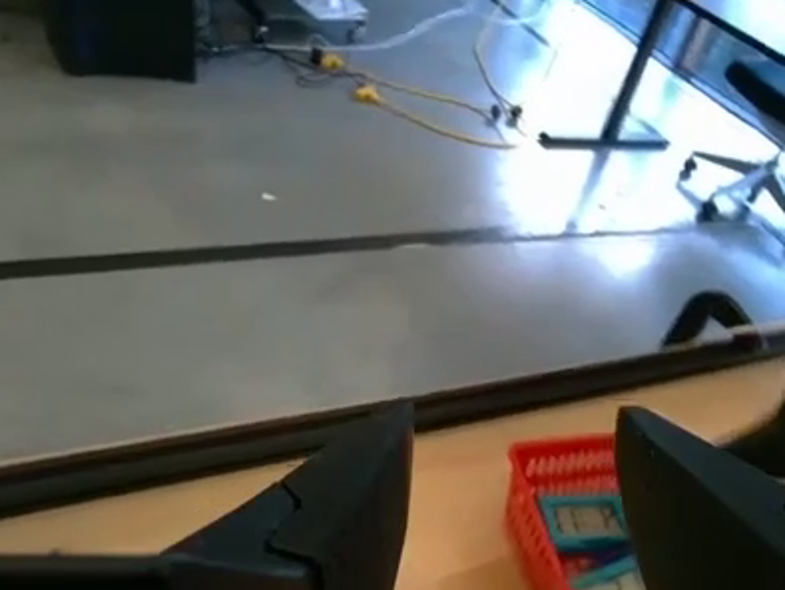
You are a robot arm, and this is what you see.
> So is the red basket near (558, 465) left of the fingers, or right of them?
I'm going with right.
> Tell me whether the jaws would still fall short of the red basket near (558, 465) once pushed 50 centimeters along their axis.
no
